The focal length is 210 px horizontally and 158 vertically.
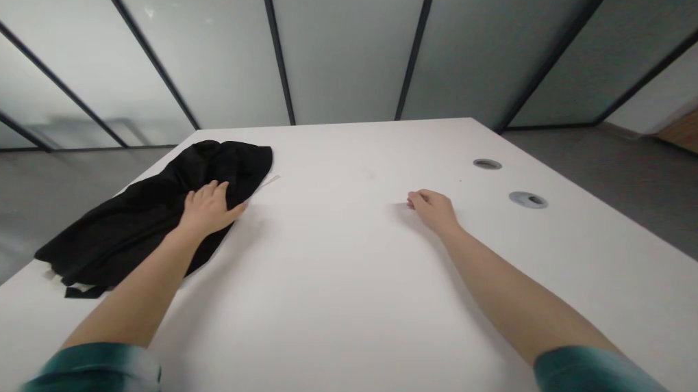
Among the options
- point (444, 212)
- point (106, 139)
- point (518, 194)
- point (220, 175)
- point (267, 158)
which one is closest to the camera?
point (444, 212)

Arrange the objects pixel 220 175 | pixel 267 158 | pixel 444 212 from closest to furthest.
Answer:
pixel 444 212 < pixel 220 175 < pixel 267 158

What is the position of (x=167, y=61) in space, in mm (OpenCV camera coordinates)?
(-1453, -1448, 1379)

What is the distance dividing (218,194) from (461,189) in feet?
1.87

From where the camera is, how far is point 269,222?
0.46 m

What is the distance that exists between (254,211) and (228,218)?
0.387 feet

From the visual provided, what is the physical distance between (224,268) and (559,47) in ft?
8.91

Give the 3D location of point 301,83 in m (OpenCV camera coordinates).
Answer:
(-0.403, -1.282, 1.685)

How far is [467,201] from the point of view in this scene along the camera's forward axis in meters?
0.56

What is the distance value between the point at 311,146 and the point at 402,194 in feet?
1.34

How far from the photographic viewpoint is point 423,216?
0.46 metres

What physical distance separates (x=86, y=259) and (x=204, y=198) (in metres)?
0.23

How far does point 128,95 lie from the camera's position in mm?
1579

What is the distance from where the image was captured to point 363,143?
2.616 feet

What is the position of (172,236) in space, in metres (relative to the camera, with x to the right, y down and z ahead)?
(-0.275, 0.085, 0.298)

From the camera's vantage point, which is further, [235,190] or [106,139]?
[106,139]

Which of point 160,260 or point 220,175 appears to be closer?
point 160,260

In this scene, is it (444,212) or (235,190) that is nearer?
(444,212)

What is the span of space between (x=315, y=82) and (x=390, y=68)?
1.993 feet

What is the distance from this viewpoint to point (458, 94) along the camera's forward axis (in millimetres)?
1966

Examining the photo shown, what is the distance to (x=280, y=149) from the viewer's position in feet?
2.40

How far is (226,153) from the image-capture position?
1.906 feet

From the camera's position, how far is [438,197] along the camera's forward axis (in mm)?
461
